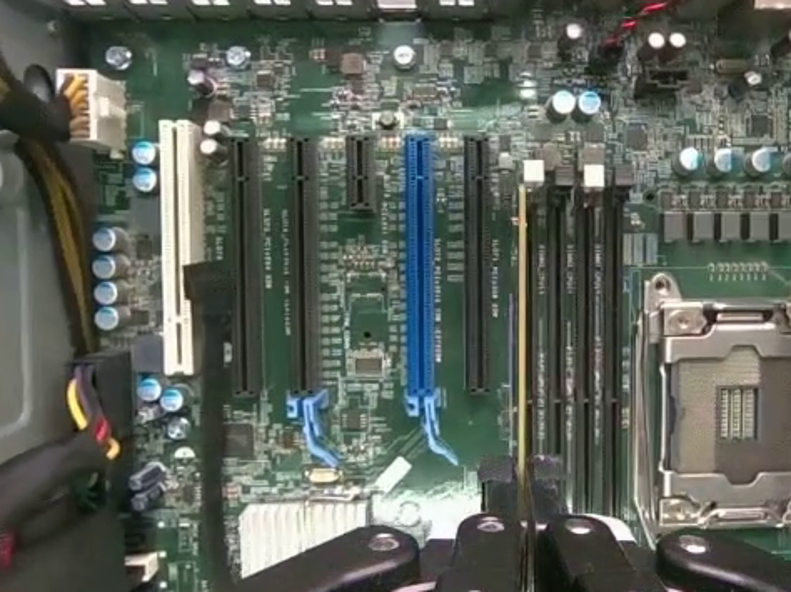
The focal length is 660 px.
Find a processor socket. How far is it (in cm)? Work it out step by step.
Pixel: (735, 376)
Edges: (736, 301), (736, 527)
Size in the image = 527 - 301 = 226 px
Actual size ~ 8.3 cm
Depth = focal length * actual size / size in the image = 660 * 8.3 / 226 = 24.2 cm
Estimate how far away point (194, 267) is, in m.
0.212
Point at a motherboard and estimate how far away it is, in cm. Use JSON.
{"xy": [604, 287], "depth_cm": 23.7}
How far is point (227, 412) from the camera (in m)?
0.235
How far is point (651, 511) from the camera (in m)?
0.240
